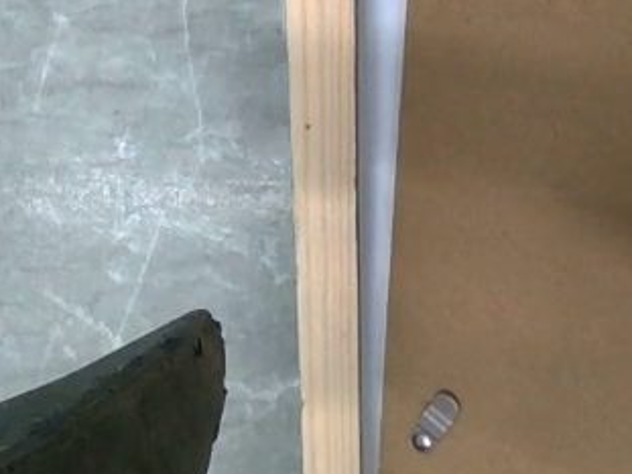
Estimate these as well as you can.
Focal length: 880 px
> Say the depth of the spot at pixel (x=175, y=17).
About 8.5 in.
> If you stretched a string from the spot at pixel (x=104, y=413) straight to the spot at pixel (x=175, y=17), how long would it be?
I'd say 5.0 in.
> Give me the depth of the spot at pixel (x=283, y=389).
It's about 10.0 in away.
